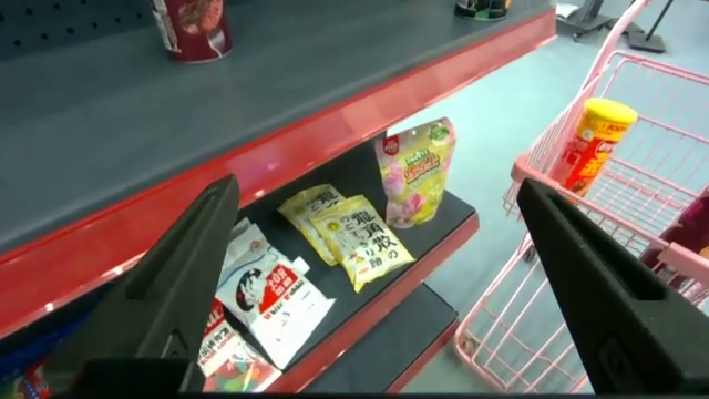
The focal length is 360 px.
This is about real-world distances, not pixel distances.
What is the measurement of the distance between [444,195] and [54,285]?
2.338 ft

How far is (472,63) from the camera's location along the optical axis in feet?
1.318

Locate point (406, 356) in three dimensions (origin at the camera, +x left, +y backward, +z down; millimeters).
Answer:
(-138, -946, 383)

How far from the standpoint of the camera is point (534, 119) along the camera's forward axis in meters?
2.048

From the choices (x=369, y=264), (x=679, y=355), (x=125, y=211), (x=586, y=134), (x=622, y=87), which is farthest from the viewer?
(x=622, y=87)

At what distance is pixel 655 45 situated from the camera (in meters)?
2.900

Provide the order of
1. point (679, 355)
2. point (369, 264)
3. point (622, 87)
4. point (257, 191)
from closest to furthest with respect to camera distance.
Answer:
point (679, 355) < point (257, 191) < point (369, 264) < point (622, 87)

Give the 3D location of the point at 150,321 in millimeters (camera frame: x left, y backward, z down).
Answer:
(42, -75, 23)

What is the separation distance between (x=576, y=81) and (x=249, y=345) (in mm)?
2693

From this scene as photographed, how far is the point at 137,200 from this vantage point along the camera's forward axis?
233mm

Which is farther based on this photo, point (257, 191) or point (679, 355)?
point (257, 191)

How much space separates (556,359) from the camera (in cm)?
100.4

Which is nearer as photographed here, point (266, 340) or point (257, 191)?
point (257, 191)

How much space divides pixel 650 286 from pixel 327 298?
1.880 ft

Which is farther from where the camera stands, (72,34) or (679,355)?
(72,34)

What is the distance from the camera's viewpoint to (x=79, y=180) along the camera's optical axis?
0.781 feet

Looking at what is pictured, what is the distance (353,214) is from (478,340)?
1.818 feet

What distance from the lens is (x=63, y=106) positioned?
1.019ft

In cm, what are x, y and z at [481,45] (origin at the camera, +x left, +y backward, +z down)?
(-14.4, -40.3, -18.5)

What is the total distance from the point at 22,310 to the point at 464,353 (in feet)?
3.093

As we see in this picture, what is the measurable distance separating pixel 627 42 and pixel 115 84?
3.825 meters

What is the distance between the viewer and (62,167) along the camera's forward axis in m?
0.248

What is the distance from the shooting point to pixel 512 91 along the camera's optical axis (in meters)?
2.256
